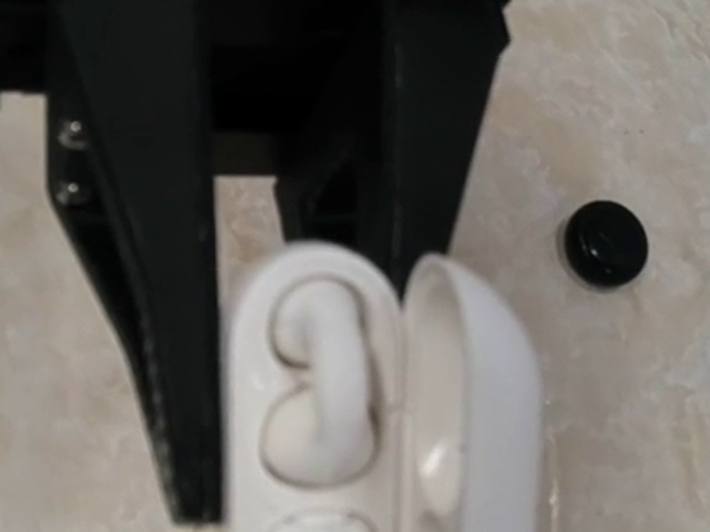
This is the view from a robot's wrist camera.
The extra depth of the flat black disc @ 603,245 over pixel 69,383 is 0.097 meters.
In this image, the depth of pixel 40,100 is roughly 0.400 meters.
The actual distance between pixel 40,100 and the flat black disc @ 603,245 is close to 0.308 meters.
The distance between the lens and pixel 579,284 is 0.460 meters.
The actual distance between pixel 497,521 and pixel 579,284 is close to 0.383 meters.
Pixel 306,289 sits 0.105 meters from the camera.
